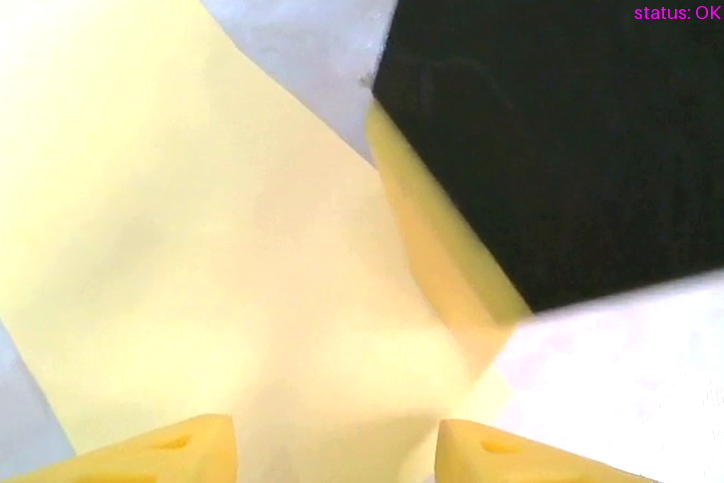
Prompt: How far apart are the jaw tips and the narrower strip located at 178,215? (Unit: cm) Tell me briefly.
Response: approx 8.1 centimeters

